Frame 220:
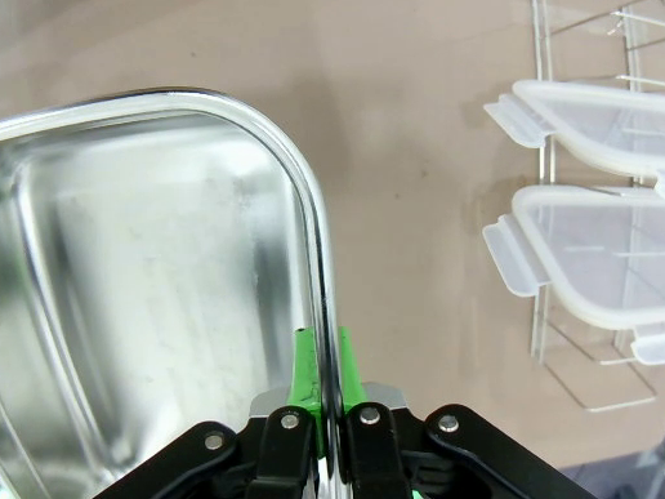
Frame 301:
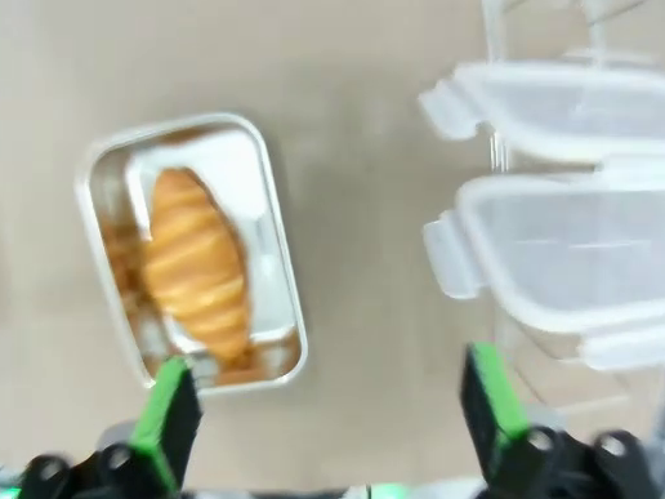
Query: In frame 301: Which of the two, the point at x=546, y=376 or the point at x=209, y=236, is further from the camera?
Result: the point at x=546, y=376
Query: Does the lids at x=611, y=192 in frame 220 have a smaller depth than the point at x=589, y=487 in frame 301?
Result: no
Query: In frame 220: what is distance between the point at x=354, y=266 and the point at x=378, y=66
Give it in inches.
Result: 5.9 inches
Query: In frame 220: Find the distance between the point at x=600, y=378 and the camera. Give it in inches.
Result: 15.1 inches
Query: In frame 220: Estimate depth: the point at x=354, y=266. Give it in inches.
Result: 14.1 inches
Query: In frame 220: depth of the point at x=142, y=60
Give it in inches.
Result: 12.7 inches
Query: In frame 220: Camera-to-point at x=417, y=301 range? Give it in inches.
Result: 14.4 inches
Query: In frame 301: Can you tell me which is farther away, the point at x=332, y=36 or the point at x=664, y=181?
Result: the point at x=332, y=36
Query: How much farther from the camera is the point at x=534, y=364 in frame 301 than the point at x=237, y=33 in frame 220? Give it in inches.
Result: 2.2 inches
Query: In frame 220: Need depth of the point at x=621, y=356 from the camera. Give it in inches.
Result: 14.8 inches
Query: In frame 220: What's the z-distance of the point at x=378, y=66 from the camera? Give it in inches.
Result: 12.7 inches
